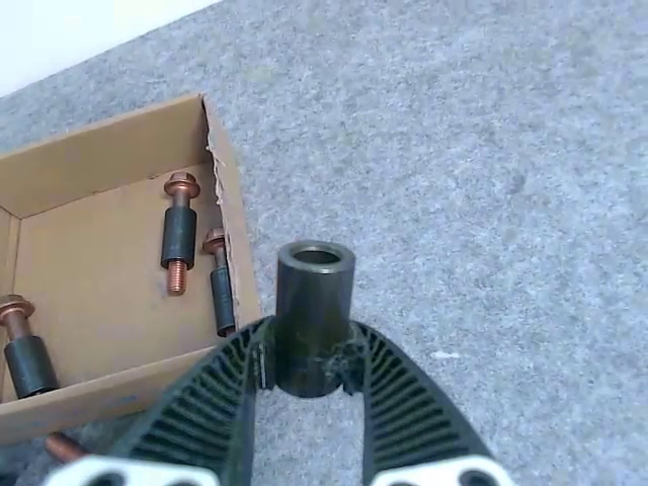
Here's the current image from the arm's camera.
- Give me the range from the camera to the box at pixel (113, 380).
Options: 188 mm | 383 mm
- 188 mm
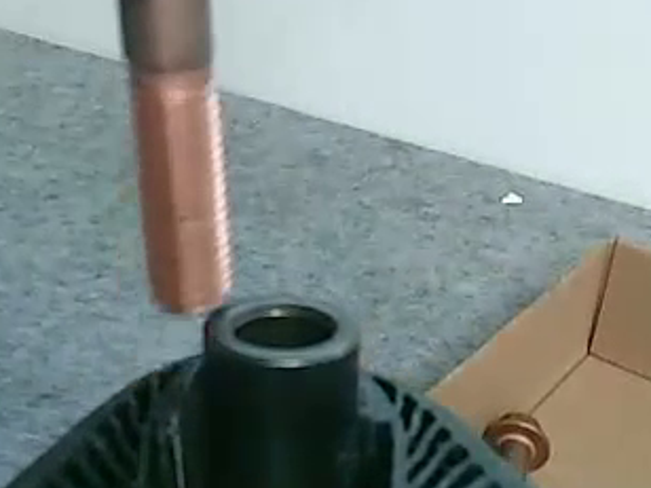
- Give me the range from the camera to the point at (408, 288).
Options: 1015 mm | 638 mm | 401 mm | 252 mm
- 401 mm
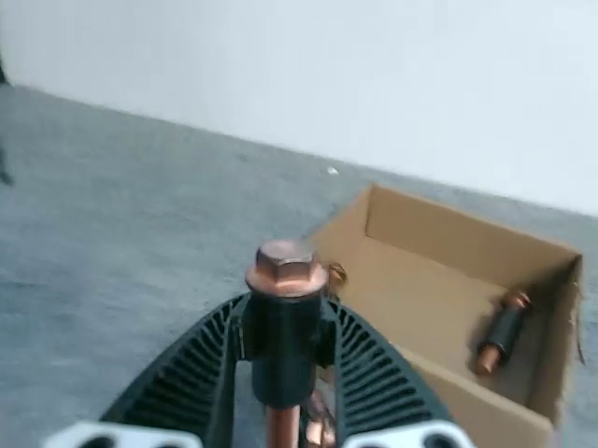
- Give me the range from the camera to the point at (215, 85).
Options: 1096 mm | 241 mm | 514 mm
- 514 mm
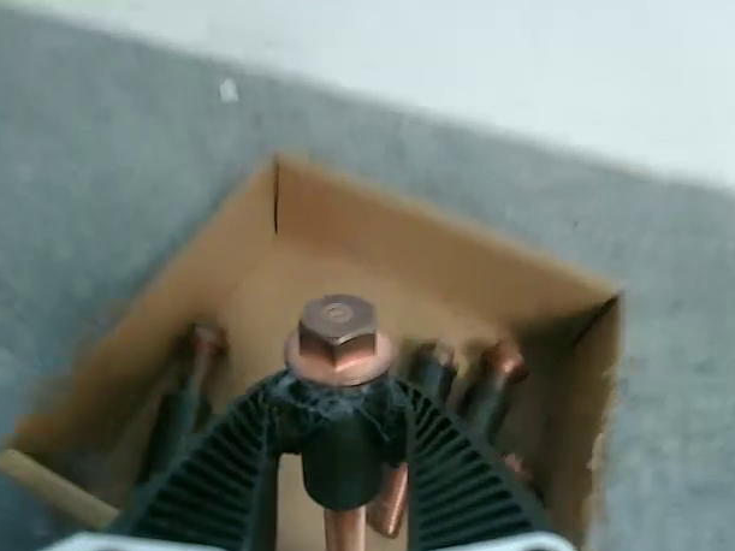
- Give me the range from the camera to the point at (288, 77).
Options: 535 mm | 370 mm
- 370 mm
